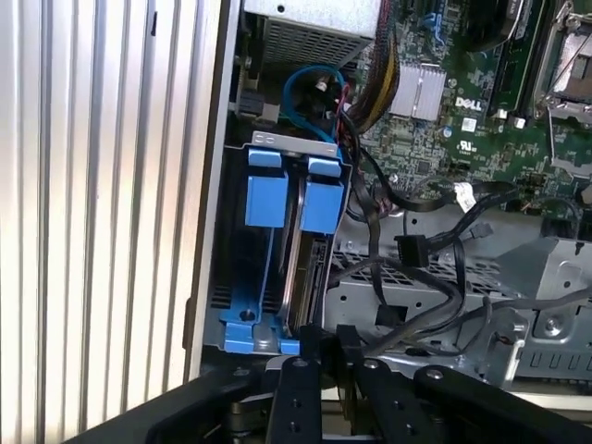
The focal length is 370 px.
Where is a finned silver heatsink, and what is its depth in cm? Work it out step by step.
Pixel: (420, 92)
Edge pixels: (413, 117), (425, 64)
Apparent span = √((425 − 413)² + (117 − 64)²) = 54 px
Physical span ≈ 4.4 cm
Distance = focal length × physical span / apparent span = 370 × 4.4 / 54 = 30.1 cm
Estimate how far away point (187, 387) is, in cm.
9.9
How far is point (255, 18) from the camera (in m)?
0.17
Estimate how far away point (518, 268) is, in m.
0.31
